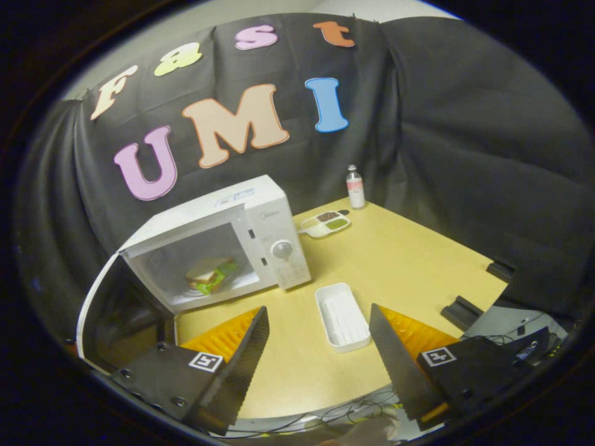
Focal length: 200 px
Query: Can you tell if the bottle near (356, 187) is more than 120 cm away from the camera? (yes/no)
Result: No.
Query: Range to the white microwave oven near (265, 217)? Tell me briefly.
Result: Close to 36.4 cm.
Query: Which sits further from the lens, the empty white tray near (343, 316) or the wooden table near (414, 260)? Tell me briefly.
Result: The wooden table, by depth.
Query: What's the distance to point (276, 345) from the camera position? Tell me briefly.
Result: Roughly 30.9 cm.
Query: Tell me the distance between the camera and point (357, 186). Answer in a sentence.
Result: I'd say 71.7 cm.
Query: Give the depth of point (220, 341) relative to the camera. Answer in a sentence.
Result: Its depth is about 8.7 cm.
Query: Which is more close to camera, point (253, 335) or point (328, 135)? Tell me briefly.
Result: Should be point (253, 335).
